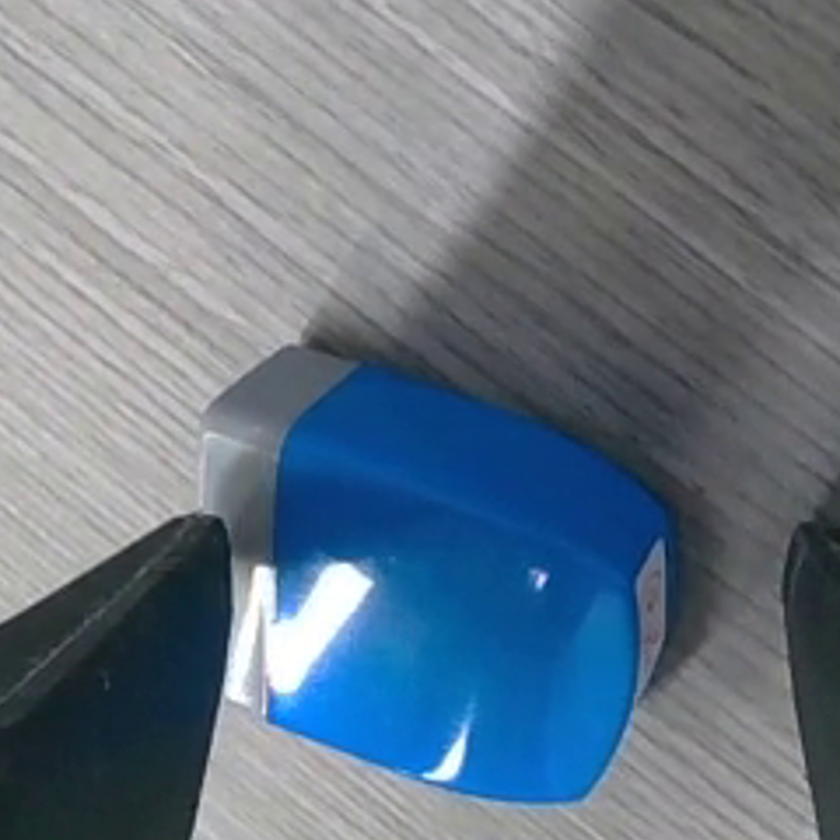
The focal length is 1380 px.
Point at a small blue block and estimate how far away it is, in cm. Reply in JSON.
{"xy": [442, 582], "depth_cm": 14.6}
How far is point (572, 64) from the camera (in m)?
0.138
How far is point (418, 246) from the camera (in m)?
0.154
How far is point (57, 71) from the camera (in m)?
0.163
